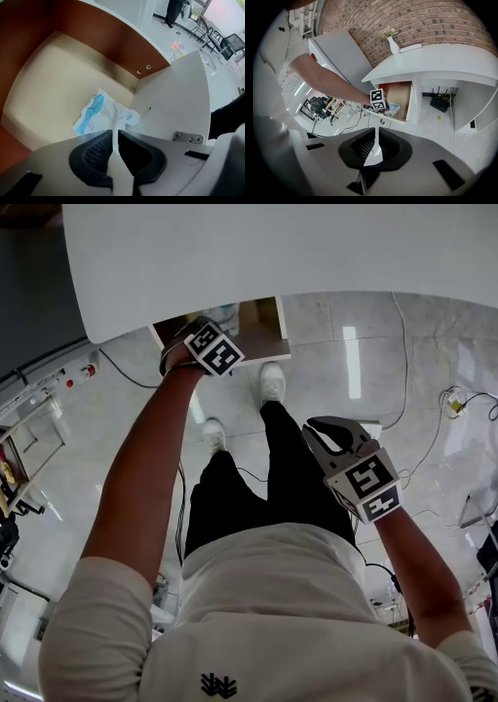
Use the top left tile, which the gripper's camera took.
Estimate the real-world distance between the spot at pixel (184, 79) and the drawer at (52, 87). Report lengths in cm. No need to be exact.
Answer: 25
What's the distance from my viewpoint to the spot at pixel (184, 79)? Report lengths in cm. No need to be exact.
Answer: 10
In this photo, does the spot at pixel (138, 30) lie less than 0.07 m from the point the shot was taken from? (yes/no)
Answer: No
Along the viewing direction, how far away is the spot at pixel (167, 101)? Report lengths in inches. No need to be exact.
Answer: 5
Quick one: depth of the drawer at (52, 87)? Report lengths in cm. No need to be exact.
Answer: 12
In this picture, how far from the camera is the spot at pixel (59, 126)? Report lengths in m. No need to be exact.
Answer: 0.12
